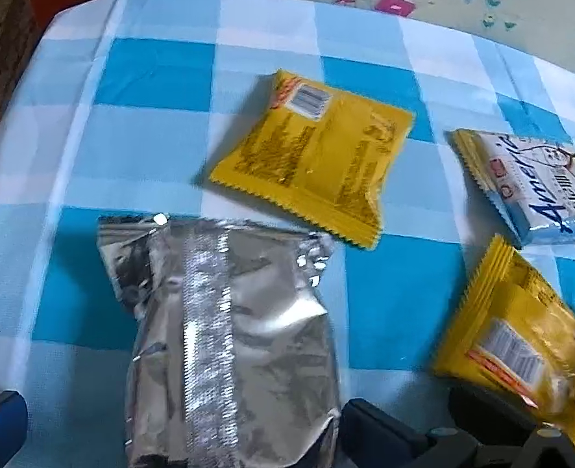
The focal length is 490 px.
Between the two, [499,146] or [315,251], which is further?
[499,146]

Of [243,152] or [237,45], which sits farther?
[237,45]

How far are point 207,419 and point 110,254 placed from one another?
0.196 feet

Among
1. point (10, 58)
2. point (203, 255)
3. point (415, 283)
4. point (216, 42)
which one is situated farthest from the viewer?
point (10, 58)

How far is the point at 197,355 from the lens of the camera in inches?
4.89

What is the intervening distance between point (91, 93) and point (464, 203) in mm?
177

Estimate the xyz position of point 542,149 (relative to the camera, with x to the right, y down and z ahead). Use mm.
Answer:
(135, -46, 225)

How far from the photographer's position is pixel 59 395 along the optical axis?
134 mm

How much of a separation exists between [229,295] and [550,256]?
162 millimetres

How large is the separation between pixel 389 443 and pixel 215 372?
4.9 centimetres

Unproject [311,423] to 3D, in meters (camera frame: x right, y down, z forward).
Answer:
(0.007, 0.048, 0.118)

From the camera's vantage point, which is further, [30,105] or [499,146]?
[499,146]

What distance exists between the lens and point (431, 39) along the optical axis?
280mm

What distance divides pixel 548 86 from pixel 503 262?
187mm

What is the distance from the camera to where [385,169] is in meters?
0.195

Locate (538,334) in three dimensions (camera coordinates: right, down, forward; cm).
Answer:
(9.7, 3.4, 16.3)

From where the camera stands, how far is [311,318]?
0.441ft

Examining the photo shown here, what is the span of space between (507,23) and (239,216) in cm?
24.9

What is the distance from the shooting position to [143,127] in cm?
19.8

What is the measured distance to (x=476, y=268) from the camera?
19.3cm

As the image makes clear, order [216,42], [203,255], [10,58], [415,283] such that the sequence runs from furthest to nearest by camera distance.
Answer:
[10,58], [216,42], [415,283], [203,255]

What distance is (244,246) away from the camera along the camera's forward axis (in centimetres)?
14.0

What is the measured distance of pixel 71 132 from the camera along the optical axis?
19.1 centimetres
